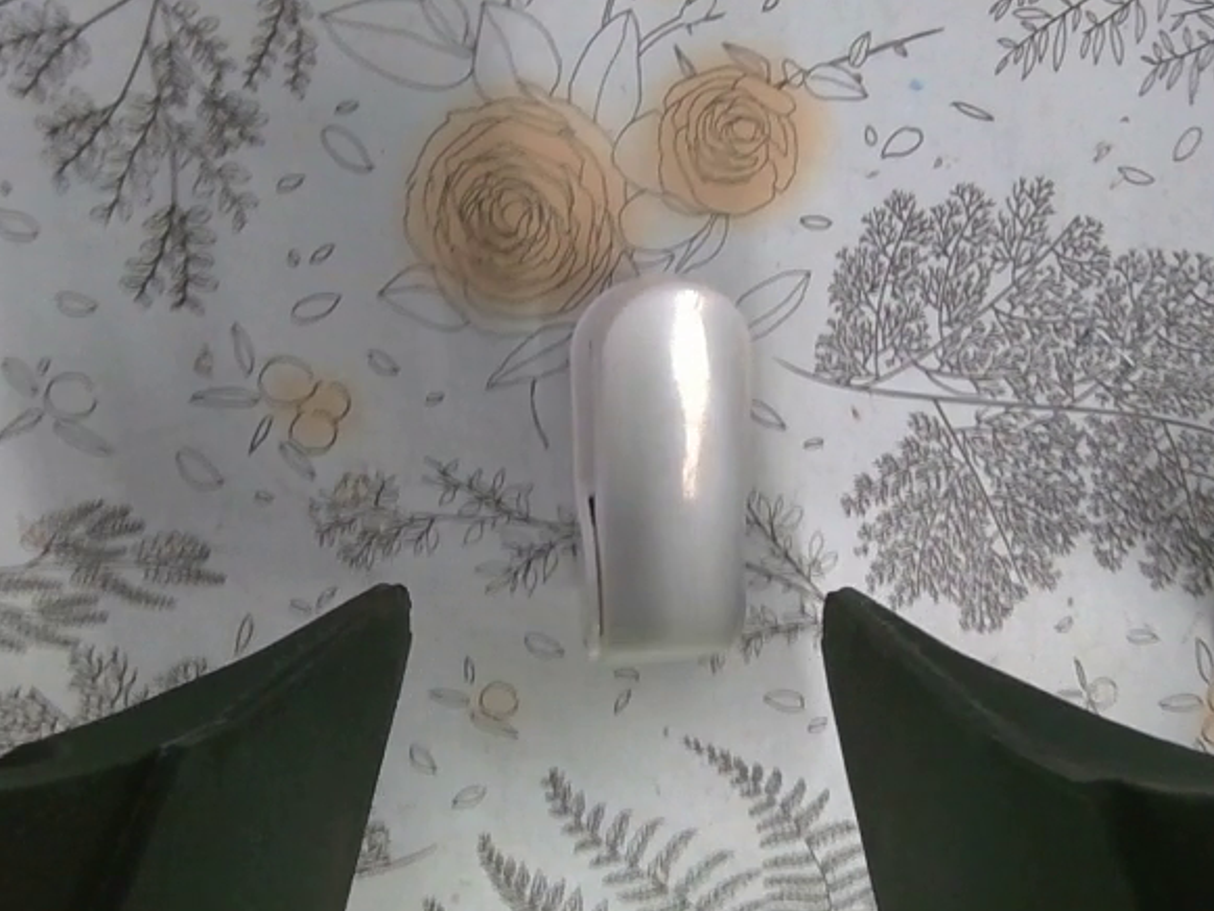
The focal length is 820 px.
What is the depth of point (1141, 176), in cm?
15.9
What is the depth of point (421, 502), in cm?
15.2
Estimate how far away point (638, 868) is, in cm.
17.1
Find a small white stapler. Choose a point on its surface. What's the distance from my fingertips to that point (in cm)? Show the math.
Where the fingertips would meet: at (611, 603), depth ~ 14.9 cm
Small white stapler: at (661, 345), depth ~ 11.3 cm
Forward = object depth - fingertip depth = 11.3 - 14.9 = -3.6 cm
Right of the fingertips ~ 0.8 cm
Down from the fingertips ~ -4.0 cm
Straight-line distance = sqrt(forward**2 + right**2 + down**2) = sqrt((-3.6)**2 + 0.8**2 + (-4.0)**2) = 5.4 cm
